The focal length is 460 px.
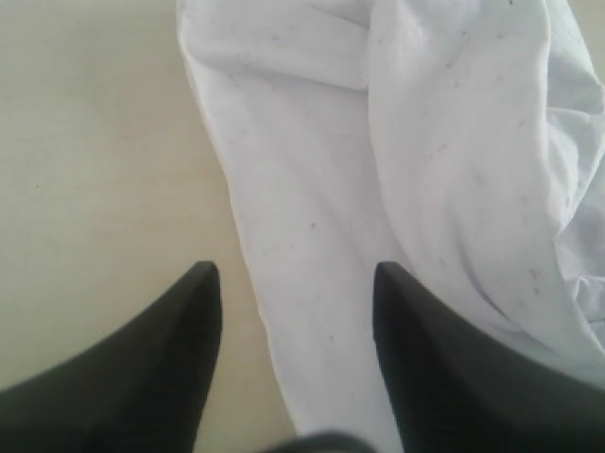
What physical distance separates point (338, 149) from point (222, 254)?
0.303ft

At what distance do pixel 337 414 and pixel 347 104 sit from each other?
17.7cm

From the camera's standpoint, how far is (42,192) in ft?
0.887

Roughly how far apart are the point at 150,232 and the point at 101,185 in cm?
4.0

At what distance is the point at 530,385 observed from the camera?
73 mm

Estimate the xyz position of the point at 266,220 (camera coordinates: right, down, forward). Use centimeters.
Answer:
(-2.0, 0.9, 26.8)

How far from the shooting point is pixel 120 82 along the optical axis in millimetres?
282

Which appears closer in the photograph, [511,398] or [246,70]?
[511,398]

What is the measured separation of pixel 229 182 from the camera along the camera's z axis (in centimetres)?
27.0

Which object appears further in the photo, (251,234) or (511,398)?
(251,234)

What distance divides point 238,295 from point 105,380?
0.650 feet

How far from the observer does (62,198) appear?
27.0cm

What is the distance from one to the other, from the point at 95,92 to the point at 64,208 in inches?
2.77

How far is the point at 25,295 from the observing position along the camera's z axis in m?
0.261

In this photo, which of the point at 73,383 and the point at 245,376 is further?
the point at 245,376

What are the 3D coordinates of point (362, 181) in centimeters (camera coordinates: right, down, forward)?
(3.6, -1.4, 27.3)

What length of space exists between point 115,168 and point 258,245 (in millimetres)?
96

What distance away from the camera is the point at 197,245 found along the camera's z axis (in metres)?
0.273

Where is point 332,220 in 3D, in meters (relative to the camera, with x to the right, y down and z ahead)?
(0.018, 0.009, 0.269)

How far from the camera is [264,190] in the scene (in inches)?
10.62

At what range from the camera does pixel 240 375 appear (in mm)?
264
